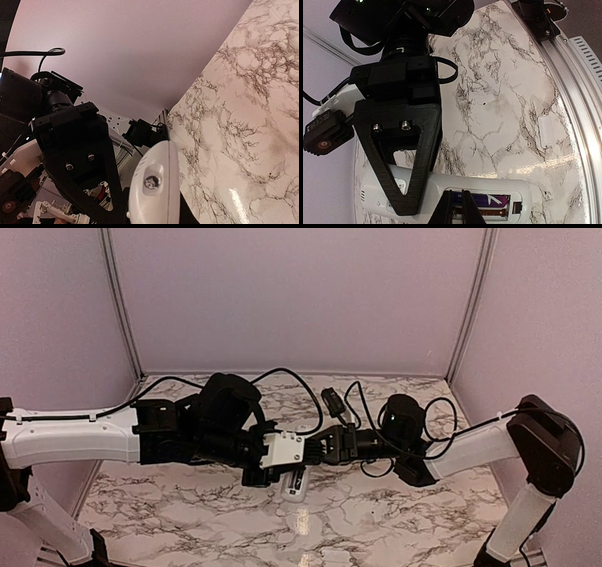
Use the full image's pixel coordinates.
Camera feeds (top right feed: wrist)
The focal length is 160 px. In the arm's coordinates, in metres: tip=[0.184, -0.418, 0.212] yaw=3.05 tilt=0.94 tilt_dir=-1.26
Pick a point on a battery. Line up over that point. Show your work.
Battery: pixel (486, 201)
Spot straight below the gripper: (458, 196)
Offset right in the image: about 0.015 m
Offset up in the image: about -0.004 m
Image right, in the arm's axes = (cos(yaw), sin(yaw)) = (cos(3.05), sin(3.05)) = (-0.996, 0.091)
Image up, in the arm's axes = (-sin(yaw), cos(yaw)) = (-0.091, -0.996)
Move = offset right * image right + offset up * image up = 0.015 * (-0.996, 0.091) + (-0.004) * (-0.091, -0.996) = (-0.015, 0.005) m
New position = tip + move = (0.184, -0.418) + (-0.015, 0.005) = (0.169, -0.413) m
Length of the move = sqrt((-0.015)^2 + 0.005^2) = 0.016 m
Lined up before the move (within 0.02 m)? 0.016 < 0.02, so yes
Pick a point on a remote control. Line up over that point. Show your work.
Remote control: pixel (480, 184)
Spot straight below the gripper: (458, 196)
Offset right in the image: about 0.011 m
Offset up in the image: about 0.008 m
Image right, in the arm's axes = (cos(yaw), sin(yaw)) = (cos(3.05), sin(3.05)) = (-0.996, 0.091)
Image up, in the arm's axes = (-sin(yaw), cos(yaw)) = (-0.091, -0.996)
Move = offset right * image right + offset up * image up = 0.011 * (-0.996, 0.091) + 0.008 * (-0.091, -0.996) = (-0.012, -0.007) m
New position = tip + move = (0.184, -0.418) + (-0.012, -0.007) = (0.172, -0.425) m
Length of the move = sqrt((-0.012)^2 + (-0.007)^2) = 0.014 m
Lined up before the move (within 0.02 m)? 0.014 < 0.02, so yes
